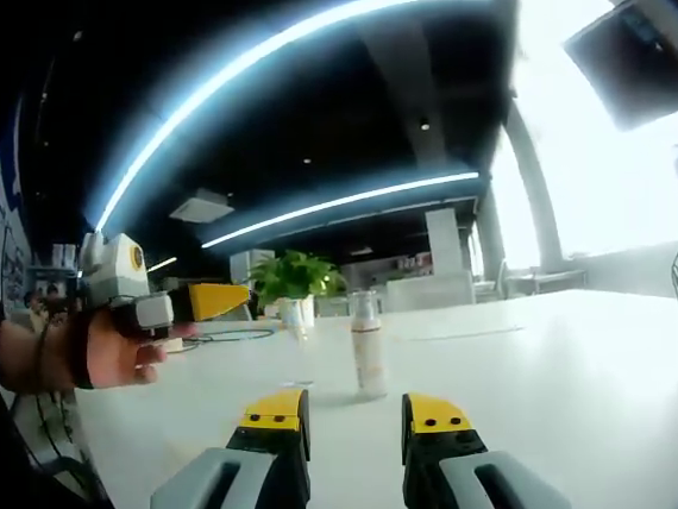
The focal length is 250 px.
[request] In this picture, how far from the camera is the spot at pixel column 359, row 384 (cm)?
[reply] 26.5
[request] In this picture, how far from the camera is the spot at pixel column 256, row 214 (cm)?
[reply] 456.6
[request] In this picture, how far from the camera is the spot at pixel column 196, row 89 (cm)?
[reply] 159.8
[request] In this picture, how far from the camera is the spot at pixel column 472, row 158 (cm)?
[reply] 338.5
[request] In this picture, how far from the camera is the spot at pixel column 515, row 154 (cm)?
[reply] 223.0
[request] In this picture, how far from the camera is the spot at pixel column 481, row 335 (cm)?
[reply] 44.7
